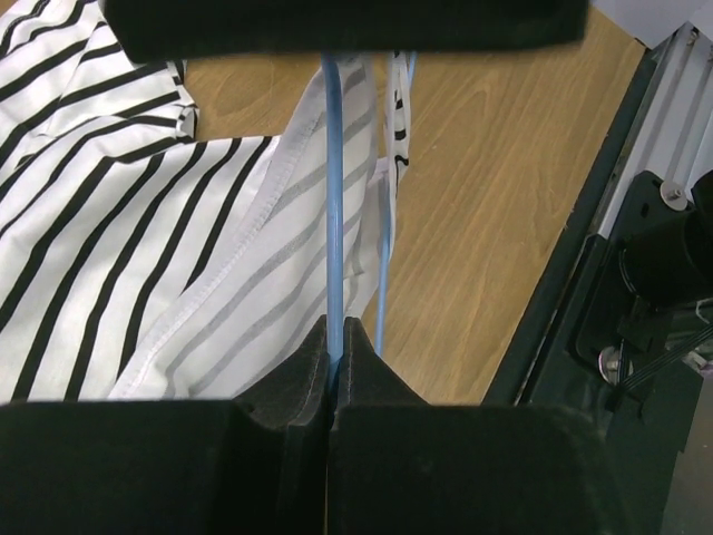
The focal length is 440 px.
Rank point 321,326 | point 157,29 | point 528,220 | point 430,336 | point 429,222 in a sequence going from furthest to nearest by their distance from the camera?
point 528,220 → point 429,222 → point 430,336 → point 321,326 → point 157,29

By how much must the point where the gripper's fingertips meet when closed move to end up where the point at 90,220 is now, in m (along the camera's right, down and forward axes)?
(-0.126, -0.045, 0.064)

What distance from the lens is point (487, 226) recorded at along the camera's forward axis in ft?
1.091

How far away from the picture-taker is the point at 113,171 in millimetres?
212

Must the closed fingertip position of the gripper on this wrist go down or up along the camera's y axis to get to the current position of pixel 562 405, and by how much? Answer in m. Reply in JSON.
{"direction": "down", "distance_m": 0.075}

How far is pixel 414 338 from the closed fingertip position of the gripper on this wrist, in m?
0.149

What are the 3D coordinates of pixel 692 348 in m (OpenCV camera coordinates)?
(0.235, 0.053, 0.304)

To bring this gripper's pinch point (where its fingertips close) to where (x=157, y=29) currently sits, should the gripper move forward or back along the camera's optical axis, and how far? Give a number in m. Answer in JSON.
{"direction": "back", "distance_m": 0.071}

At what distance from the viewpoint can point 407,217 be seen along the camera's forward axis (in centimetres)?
31.4

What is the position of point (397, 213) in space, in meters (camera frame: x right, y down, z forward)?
(0.027, -0.043, 0.314)

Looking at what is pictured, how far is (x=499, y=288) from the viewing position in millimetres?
320

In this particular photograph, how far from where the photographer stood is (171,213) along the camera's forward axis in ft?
0.793

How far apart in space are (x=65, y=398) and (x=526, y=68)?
0.427 meters

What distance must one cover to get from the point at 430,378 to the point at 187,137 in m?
0.211

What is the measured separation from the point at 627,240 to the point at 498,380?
0.548 feet

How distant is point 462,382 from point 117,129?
0.254 metres

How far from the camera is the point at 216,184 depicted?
0.857ft

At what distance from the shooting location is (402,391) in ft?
0.278

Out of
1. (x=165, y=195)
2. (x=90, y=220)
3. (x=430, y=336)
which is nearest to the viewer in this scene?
(x=90, y=220)

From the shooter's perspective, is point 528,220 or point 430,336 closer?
point 430,336

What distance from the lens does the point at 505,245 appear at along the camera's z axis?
0.332m

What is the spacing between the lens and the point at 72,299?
0.205 m

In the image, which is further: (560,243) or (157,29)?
(560,243)

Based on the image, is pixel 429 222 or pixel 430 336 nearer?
pixel 430 336

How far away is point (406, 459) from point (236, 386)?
7.53 inches

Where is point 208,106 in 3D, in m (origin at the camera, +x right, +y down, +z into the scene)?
(-0.103, -0.113, 0.296)

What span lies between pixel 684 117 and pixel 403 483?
55.8 cm
